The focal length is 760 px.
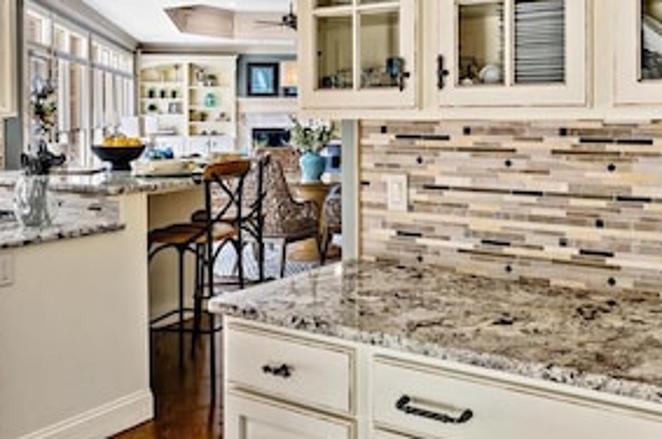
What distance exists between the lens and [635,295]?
74.2 inches

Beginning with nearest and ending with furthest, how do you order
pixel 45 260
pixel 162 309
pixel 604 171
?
pixel 604 171 < pixel 45 260 < pixel 162 309

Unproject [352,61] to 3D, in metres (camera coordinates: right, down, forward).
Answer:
(0.06, -0.43, 2.04)

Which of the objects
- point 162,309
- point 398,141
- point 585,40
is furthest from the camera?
point 162,309

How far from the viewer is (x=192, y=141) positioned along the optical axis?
42.5ft

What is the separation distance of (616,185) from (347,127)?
0.84 m

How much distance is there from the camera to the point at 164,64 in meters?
12.8

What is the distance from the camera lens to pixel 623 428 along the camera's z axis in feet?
4.55

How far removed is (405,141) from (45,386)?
1.86 metres

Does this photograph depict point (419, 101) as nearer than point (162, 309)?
Yes

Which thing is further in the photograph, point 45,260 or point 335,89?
point 45,260

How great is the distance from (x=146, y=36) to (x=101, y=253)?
29.3 feet

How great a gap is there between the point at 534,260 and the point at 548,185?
21cm

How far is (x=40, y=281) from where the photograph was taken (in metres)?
3.14

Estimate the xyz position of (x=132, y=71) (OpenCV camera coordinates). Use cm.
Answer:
(-322, -246, 1247)

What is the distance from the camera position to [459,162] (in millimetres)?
2179

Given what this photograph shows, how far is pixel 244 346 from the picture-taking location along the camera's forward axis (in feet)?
6.35

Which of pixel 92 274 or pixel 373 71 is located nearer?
pixel 373 71

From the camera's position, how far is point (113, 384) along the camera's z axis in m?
3.49

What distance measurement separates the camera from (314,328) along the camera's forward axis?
5.85ft

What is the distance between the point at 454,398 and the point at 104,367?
7.30ft

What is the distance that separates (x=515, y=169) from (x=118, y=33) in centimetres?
1001

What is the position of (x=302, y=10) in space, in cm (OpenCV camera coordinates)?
(-8, -59, 209)
